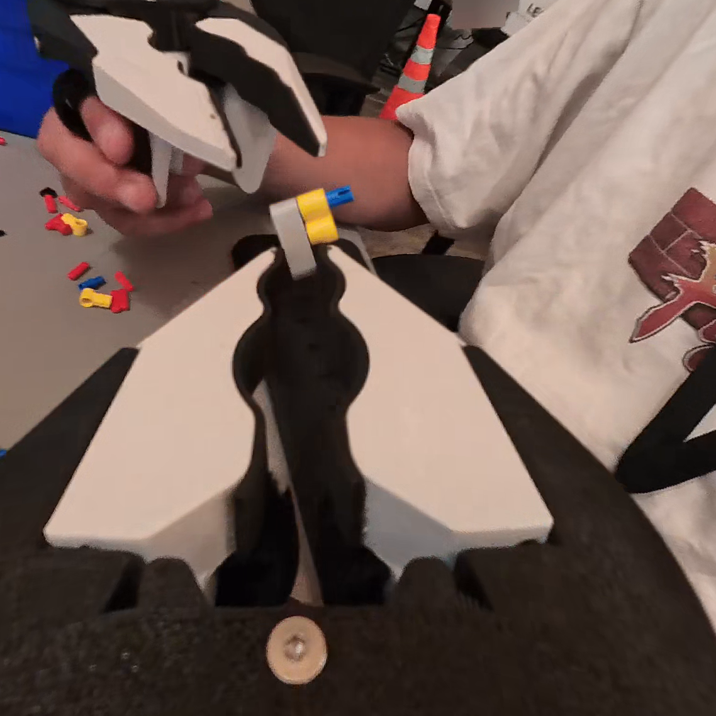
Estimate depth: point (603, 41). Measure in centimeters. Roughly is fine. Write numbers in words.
Thirty-four centimetres.
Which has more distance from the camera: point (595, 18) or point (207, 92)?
Point (595, 18).
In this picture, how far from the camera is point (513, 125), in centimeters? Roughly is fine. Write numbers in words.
Thirty-eight centimetres.
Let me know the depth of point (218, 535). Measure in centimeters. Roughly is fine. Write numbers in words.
Seven centimetres.
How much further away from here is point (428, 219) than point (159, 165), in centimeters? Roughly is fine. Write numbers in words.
Thirty centimetres.
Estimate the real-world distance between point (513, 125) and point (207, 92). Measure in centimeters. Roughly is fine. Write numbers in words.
Thirty-one centimetres.
